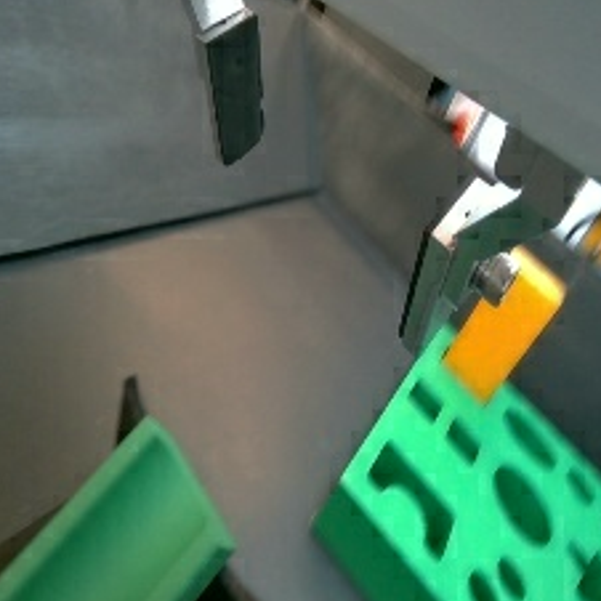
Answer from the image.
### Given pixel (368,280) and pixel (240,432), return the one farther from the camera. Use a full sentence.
Comparing pixel (240,432) and pixel (368,280), the more distant object is pixel (368,280).

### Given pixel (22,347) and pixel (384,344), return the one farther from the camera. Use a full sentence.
Comparing pixel (384,344) and pixel (22,347), the more distant object is pixel (384,344).

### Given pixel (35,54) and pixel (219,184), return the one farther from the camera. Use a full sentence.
Comparing pixel (219,184) and pixel (35,54), the more distant object is pixel (219,184).

